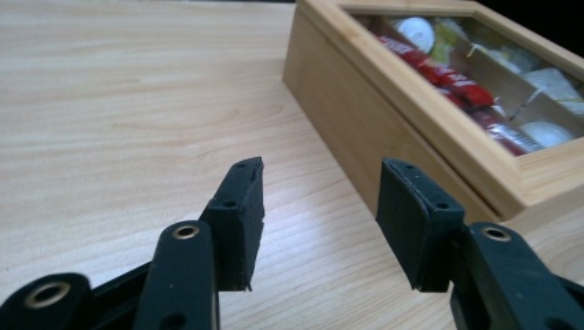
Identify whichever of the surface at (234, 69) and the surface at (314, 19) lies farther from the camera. surface at (234, 69)
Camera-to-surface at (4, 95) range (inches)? 8.9
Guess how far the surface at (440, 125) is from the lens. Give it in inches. 6.0
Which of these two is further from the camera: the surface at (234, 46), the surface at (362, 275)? surface at (234, 46)
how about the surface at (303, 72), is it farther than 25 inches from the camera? nope
